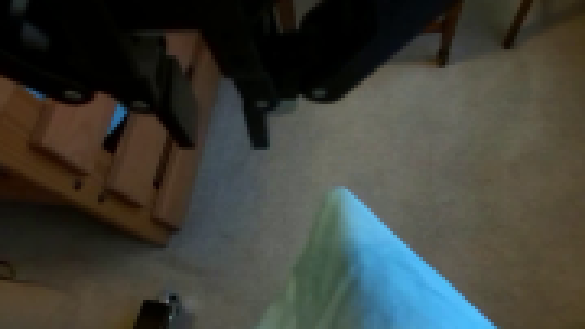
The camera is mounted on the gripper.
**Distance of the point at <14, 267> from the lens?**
117.8 cm.

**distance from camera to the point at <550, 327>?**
87.4 cm.

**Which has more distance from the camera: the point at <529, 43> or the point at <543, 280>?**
The point at <529, 43>.

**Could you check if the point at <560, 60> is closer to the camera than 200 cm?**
Yes.

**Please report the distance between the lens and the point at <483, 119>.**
110.2 cm.

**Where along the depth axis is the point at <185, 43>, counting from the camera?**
108.6 cm.

